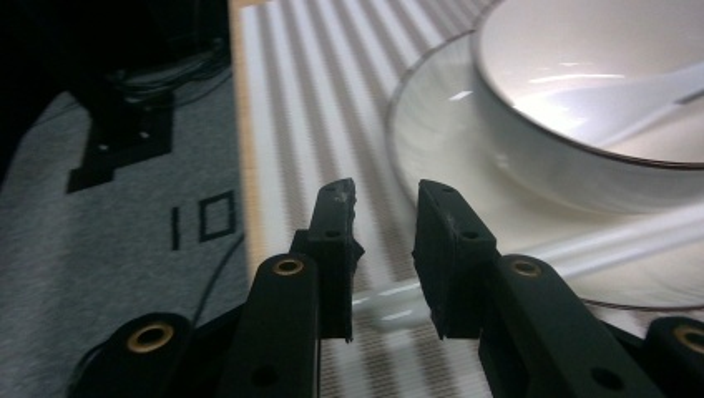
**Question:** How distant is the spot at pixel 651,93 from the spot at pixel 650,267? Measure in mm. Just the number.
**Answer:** 71

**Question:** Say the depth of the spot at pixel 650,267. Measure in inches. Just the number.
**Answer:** 5.7

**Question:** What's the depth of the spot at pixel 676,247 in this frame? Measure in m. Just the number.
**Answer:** 0.153

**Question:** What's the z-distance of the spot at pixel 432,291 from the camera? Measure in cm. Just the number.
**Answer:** 8.8

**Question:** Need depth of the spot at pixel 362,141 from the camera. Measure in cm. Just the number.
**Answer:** 22.2

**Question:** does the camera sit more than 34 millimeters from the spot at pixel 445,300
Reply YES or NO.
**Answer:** YES

